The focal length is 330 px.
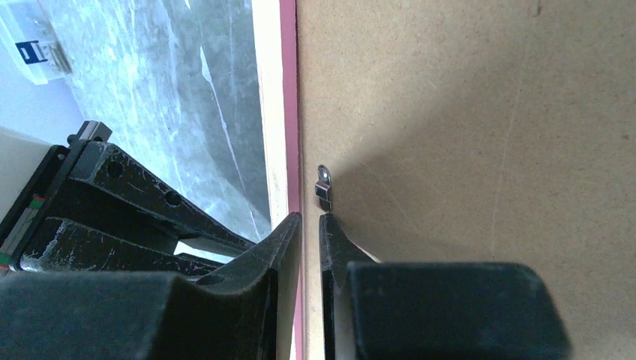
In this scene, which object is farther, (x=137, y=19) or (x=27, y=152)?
(x=137, y=19)

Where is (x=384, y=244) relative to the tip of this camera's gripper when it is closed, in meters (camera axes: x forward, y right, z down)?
(-0.021, 0.030, 0.008)

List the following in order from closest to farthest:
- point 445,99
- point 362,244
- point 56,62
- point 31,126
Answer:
point 445,99 < point 362,244 < point 56,62 < point 31,126

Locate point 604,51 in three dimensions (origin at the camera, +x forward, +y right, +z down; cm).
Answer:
(5.9, 5.2, -2.3)

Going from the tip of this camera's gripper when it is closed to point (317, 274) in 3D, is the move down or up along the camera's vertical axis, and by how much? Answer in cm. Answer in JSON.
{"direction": "down", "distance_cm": 3.7}

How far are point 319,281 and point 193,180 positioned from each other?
0.173m

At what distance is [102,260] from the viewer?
145 millimetres

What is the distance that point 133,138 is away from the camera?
388 mm

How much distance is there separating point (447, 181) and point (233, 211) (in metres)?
0.205

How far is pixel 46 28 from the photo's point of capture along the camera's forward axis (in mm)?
426

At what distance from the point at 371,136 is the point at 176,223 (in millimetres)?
121

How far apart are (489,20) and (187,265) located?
0.171 meters

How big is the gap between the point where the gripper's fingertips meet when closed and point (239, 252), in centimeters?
6.9

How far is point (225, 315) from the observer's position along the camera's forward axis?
4.6cm

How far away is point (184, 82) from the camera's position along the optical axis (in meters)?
0.226

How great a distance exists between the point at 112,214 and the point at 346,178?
122 mm

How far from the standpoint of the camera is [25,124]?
1.744 feet

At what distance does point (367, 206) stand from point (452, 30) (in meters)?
0.069

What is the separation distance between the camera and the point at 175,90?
0.243 meters

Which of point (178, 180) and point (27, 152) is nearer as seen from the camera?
point (27, 152)

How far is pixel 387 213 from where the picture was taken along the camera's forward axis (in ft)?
0.393

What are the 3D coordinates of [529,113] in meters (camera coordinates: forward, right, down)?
(0.073, 0.046, -0.015)

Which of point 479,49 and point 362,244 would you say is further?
point 362,244

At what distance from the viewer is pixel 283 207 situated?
16.2 centimetres

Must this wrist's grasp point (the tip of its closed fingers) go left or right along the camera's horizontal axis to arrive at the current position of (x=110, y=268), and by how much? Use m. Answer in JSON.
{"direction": "left", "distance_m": 0.092}

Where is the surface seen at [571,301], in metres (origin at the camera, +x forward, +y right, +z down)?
(0.085, 0.065, 0.032)

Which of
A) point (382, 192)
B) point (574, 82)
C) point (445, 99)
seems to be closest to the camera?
point (574, 82)
